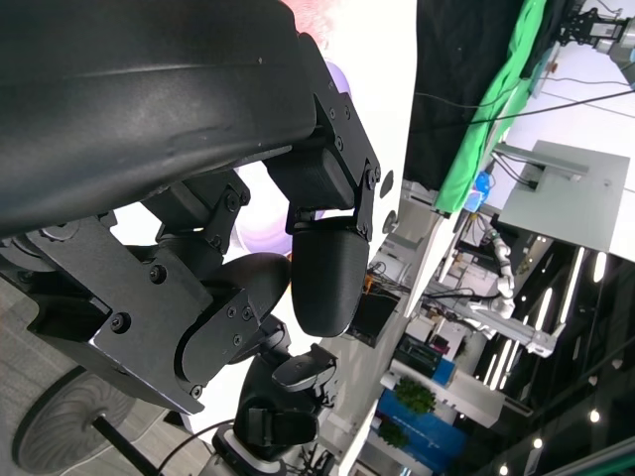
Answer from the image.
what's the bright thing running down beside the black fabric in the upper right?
a green cloth

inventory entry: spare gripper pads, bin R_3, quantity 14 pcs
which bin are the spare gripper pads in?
the spare gripper pads are in bin R_3.

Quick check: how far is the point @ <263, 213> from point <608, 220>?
141.4 cm

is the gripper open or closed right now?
it looks mostly closed, with the fingertips close together.

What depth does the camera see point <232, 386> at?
53.4 cm

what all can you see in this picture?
a black robot gripper, a purple dish on a white table, green and black fabric, another robot arm, some plants, cables and ceiling lights.

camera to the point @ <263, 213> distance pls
40.0 cm

